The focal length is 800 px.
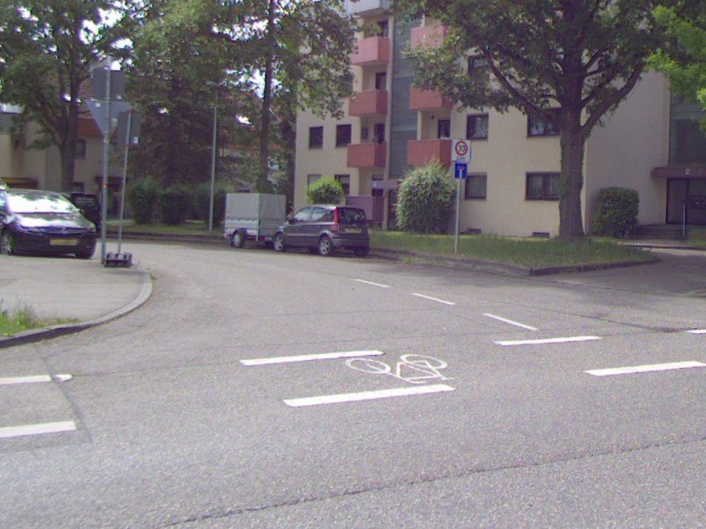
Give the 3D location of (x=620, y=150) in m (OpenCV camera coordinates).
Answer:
(11.84, -4.81, 34.20)

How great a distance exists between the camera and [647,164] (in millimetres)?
35594

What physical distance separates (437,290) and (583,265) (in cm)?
719

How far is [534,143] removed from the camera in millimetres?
34278

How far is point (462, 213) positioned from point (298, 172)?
45.3ft

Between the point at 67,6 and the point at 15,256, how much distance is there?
19239 millimetres

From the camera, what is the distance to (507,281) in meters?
15.1

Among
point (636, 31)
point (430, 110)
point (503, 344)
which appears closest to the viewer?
point (503, 344)

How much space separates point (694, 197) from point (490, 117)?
992 centimetres

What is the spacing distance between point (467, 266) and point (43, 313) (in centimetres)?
1076

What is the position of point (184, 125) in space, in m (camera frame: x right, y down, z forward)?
(-9.38, -7.57, 45.79)

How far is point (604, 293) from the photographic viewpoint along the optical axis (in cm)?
1355

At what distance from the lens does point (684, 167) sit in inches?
1333

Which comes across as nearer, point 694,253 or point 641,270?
point 641,270

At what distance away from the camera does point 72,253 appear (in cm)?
1721

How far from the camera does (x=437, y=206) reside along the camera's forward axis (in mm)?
35380

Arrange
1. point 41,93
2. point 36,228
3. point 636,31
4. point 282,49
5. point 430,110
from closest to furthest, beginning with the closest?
point 36,228 → point 636,31 → point 282,49 → point 41,93 → point 430,110

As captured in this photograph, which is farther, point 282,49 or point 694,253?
point 282,49

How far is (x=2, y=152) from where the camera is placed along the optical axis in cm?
5807

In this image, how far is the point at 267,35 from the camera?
2911 centimetres

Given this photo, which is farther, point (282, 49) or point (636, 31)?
point (282, 49)

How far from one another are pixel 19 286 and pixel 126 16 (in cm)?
2696

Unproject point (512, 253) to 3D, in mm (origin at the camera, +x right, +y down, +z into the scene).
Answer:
(3875, -245, 19058)
